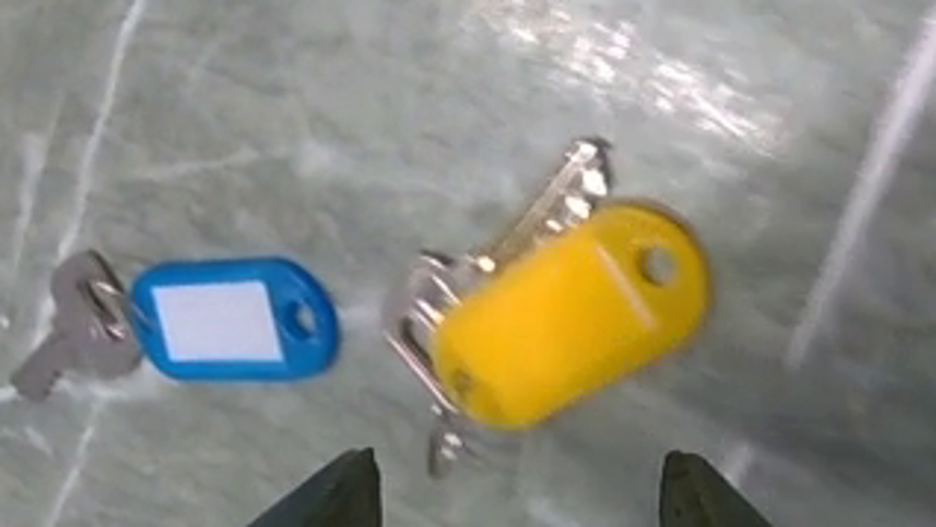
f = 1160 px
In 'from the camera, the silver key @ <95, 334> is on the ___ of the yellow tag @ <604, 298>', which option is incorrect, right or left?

Right.

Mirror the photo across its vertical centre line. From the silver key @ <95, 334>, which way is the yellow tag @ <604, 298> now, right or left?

Left.

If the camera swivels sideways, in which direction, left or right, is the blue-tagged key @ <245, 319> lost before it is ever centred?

Right.

